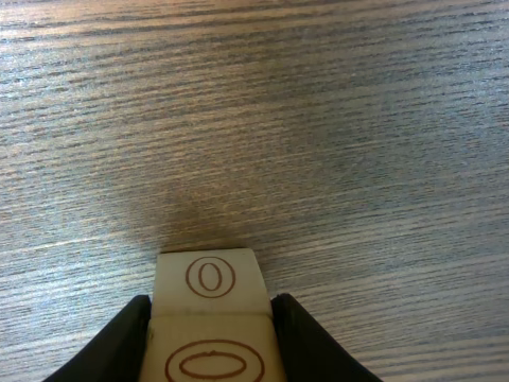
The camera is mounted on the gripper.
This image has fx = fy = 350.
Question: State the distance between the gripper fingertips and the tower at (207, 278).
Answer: 1.0 cm

